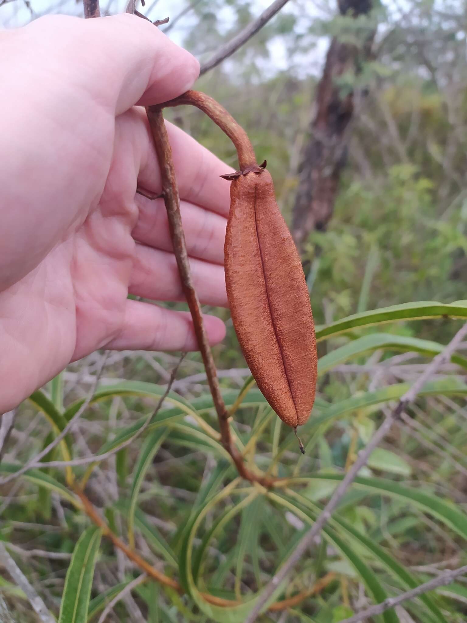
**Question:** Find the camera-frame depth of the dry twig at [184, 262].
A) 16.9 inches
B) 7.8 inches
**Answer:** B

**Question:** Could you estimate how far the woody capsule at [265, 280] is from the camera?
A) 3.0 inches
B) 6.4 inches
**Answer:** B

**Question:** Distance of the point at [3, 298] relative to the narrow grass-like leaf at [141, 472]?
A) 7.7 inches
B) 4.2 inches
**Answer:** B

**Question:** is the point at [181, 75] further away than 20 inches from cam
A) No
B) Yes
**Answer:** A

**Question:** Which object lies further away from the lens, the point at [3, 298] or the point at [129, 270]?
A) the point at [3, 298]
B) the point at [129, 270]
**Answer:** B

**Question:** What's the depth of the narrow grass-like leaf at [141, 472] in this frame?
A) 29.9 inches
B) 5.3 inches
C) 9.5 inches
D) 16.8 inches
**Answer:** C

